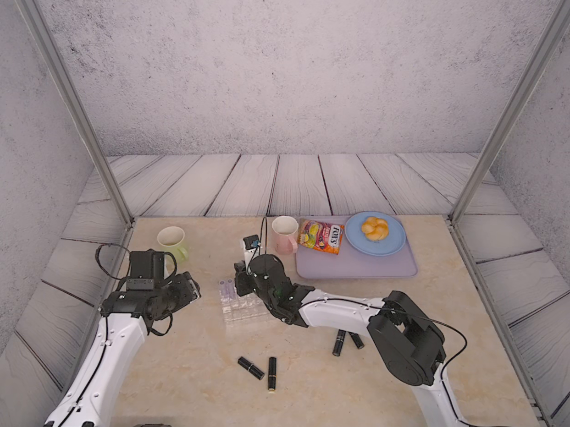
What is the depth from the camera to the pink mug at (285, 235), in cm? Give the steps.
Physical size ≈ 12.5 cm
Edges: (285, 215), (285, 255)
Apparent size = 255 - 215 = 40 px
Focal length ≈ 350 px
Distance = focal length * physical size / apparent size = 350 * 12.5 / 40 = 109.4 cm
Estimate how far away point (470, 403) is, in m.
0.834
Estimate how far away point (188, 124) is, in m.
1.005
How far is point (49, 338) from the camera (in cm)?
84.4
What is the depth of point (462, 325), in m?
0.976
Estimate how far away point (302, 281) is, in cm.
105.8
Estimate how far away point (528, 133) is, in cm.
91.9
